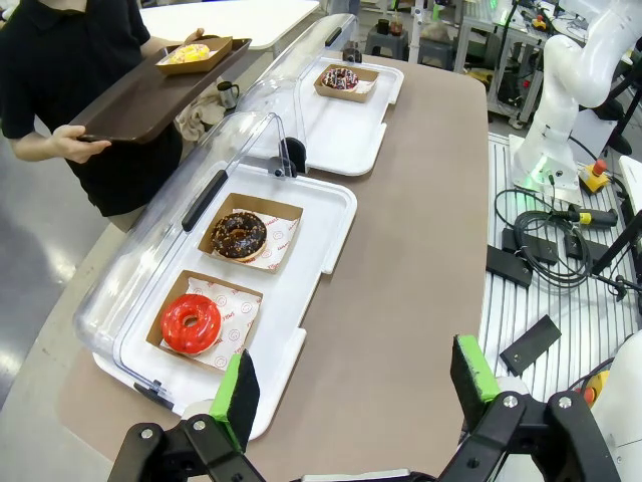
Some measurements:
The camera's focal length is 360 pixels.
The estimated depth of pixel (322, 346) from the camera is 514 mm.
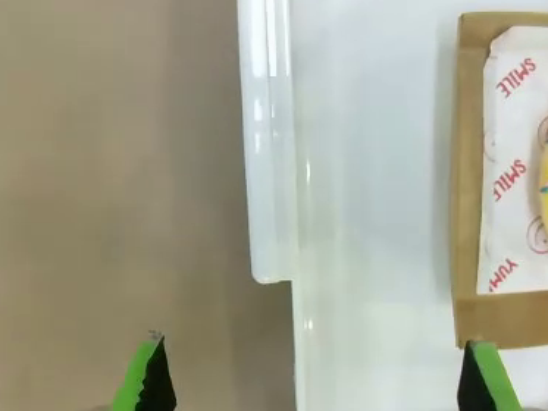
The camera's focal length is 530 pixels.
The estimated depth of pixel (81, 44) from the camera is 212 mm.
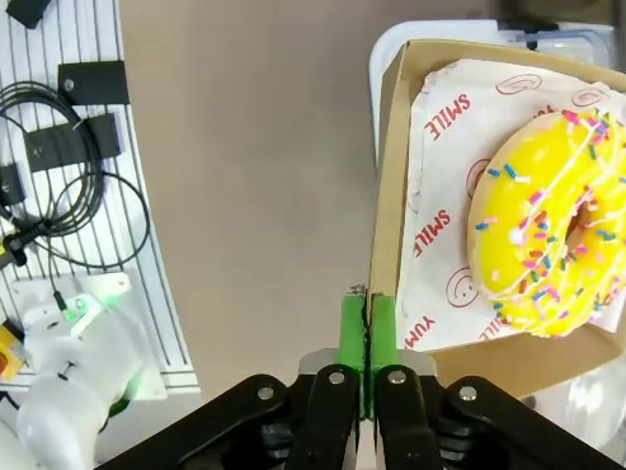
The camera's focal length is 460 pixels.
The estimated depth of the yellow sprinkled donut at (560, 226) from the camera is 149 mm.
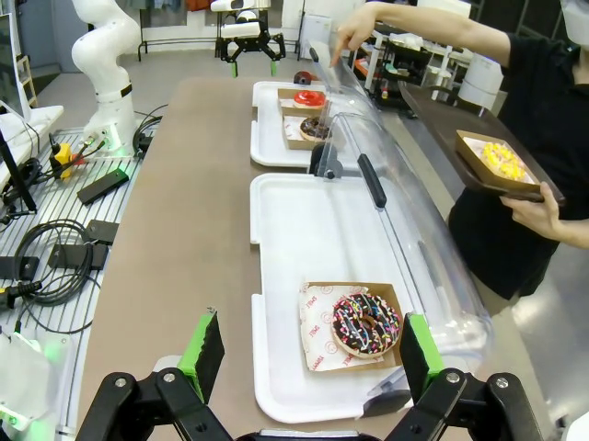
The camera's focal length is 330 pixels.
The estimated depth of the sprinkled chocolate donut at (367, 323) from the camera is 418 mm.
